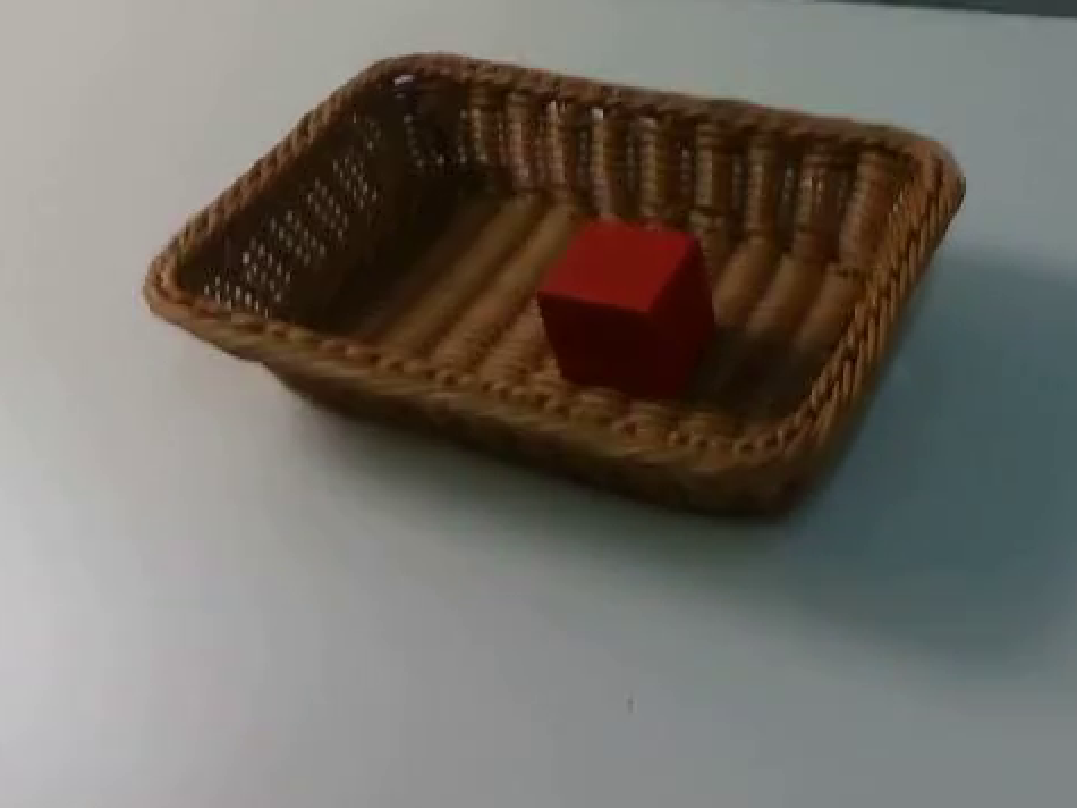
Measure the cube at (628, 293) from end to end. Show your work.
Actual size ≈ 6.8 cm
Opposite edges: (610, 389), (642, 225)
Apparent size = sqrt((642 - 610)^2 + (389 - 225)^2) = 167 px
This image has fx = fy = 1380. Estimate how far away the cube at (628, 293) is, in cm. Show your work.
Distance = focal length * actual size / apparent size = 1380 * 6.8 / 167 = 56.2 cm
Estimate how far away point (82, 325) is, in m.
0.647
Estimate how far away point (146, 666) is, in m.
0.503
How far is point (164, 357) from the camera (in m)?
0.624
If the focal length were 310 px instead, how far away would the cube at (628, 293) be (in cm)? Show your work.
Distance = focal length * actual size / apparent size = 310 * 6.8 / 167 = 12.6 cm
